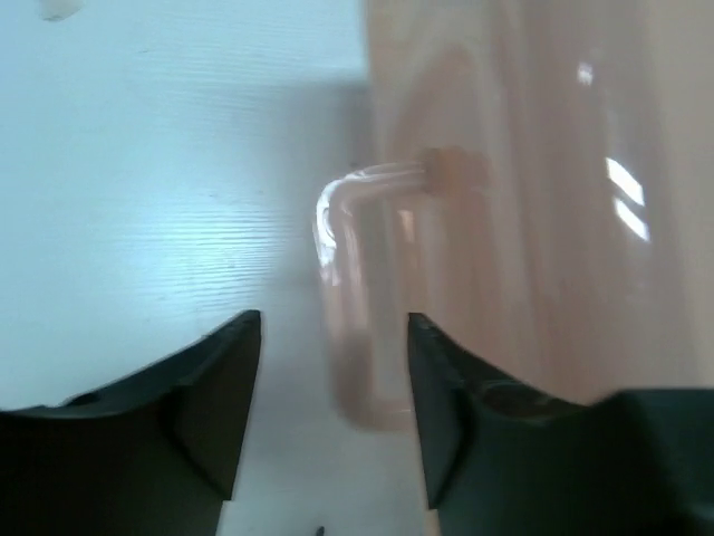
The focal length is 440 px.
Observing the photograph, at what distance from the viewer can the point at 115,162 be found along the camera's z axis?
0.342 metres

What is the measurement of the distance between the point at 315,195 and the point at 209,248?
100 mm

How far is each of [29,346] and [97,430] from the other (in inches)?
13.06

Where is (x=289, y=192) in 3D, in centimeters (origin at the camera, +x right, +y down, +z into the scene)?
(-5.1, -6.8, 37.7)

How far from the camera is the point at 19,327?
316 millimetres

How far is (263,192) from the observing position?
0.371m

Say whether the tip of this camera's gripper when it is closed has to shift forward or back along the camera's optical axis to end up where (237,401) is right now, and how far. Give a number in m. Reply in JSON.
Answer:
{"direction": "back", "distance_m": 0.029}

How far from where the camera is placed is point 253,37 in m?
0.380

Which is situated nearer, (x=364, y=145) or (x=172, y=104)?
(x=172, y=104)

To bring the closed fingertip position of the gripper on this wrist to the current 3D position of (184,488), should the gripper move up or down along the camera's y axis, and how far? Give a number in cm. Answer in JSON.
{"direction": "down", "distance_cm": 2.5}

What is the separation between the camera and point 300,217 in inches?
14.87

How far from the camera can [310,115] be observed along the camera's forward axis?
1.271ft

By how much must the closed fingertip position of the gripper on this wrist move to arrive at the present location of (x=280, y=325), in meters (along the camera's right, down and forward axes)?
(-0.051, 0.028, 0.216)

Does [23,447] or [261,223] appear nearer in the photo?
[23,447]

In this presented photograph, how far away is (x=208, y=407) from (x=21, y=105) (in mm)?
354

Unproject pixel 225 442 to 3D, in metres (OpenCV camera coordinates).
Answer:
(-0.031, 0.043, 0.110)

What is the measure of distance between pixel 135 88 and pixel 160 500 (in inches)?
14.25

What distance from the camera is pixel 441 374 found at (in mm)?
93

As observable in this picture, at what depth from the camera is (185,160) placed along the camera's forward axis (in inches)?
14.04

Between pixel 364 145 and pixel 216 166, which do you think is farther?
pixel 364 145

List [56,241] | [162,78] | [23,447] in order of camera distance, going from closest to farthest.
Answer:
[23,447] < [56,241] < [162,78]

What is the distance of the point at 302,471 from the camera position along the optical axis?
36.1 centimetres

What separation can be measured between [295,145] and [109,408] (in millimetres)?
339

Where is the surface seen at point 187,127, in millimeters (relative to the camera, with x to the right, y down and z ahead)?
(-132, -119, 359)

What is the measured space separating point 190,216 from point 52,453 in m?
0.325

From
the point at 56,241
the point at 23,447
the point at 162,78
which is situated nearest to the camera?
the point at 23,447

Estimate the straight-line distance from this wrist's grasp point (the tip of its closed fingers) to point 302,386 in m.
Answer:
0.233
